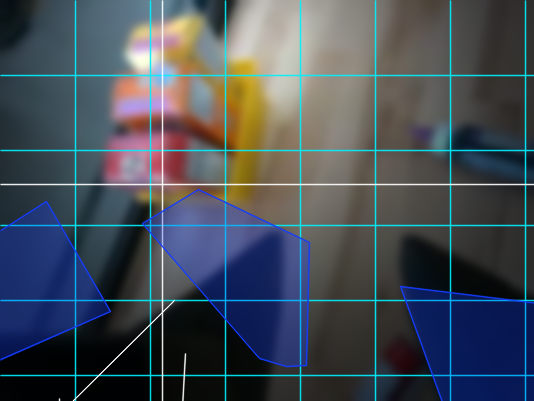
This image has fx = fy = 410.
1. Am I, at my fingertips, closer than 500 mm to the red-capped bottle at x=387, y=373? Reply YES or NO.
YES.
